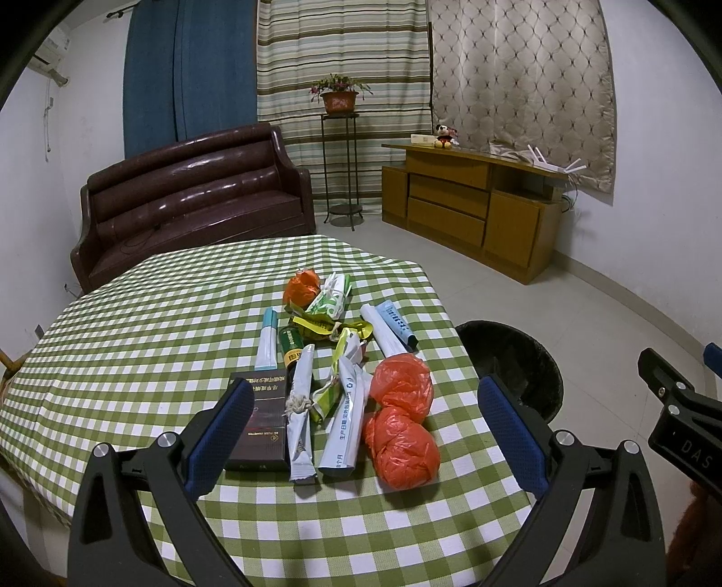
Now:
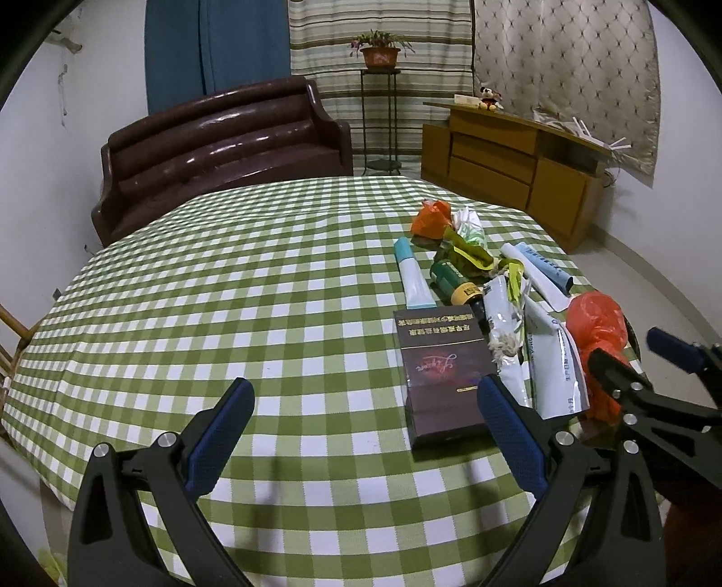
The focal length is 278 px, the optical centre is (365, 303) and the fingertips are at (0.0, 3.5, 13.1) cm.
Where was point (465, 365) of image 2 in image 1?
[262, 416]
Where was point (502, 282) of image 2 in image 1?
[310, 351]
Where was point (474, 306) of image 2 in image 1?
[292, 369]
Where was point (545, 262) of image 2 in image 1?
[396, 320]
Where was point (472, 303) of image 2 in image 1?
[291, 366]
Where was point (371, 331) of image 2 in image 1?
[225, 385]
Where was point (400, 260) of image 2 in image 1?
[262, 327]
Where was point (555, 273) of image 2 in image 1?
[400, 332]
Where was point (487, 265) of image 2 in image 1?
[331, 330]
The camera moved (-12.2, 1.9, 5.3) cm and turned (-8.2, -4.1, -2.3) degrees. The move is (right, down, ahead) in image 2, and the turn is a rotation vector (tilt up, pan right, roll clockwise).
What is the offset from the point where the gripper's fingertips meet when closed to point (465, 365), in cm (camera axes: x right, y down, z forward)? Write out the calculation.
Match in image 1: (262, 416)
Lens distortion: too large to triangulate
Depth ~ 14.5 cm
Right of the camera ~ 5.5 cm
Down from the camera ~ 3.4 cm
Offset = (right, down, depth) - fingertips = (5.5, 3.4, 14.5) - (0.0, 3.5, 13.1) = (5.5, -0.1, 1.4) cm
Between the fingers? no
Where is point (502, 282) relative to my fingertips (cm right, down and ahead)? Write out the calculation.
Match in image 1: (310, 351)
Lens distortion: too large to triangulate
Depth ~ 17.3 cm
Right of the camera ~ 9.3 cm
Down from the camera ~ -1.4 cm
Offset = (right, down, depth) - fingertips = (9.3, -1.4, 17.3) - (0.0, 3.5, 13.1) = (9.3, -4.9, 4.2) cm
Between the fingers? no
